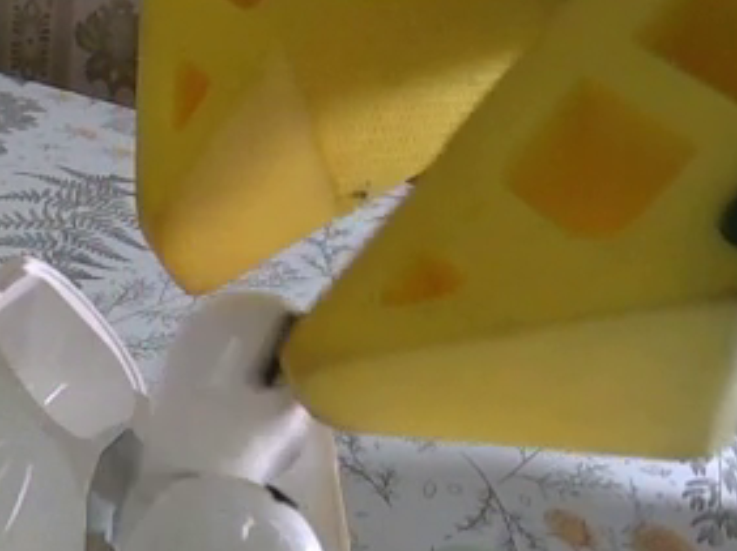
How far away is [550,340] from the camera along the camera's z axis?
0.246ft

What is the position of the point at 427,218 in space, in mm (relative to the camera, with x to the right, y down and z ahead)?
(4, -4, 80)

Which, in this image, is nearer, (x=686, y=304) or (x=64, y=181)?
(x=686, y=304)

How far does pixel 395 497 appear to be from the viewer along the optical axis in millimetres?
413

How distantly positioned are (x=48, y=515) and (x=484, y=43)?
72 mm

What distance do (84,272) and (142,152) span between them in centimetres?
43.0

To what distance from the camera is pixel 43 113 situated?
2.212 ft

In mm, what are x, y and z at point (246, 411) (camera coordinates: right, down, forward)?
(-10, 11, 79)

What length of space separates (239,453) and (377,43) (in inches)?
1.82

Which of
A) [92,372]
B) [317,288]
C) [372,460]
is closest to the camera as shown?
[92,372]

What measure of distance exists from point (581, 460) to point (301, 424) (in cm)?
40.1

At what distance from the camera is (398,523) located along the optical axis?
39.9cm

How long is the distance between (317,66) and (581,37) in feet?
0.093

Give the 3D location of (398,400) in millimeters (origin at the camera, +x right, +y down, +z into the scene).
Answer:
(2, 10, 84)

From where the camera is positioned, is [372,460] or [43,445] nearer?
[43,445]

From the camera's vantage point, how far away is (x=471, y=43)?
0.379 ft

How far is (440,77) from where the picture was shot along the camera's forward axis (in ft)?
0.375

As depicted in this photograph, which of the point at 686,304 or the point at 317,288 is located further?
the point at 317,288

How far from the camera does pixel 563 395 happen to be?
8.2cm

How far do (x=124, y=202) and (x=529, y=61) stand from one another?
1.746ft

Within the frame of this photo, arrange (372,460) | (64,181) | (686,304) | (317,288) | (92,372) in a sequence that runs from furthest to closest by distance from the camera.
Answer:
(64,181)
(317,288)
(372,460)
(92,372)
(686,304)

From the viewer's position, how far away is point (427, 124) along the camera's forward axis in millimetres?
118

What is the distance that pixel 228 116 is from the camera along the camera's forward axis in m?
0.092
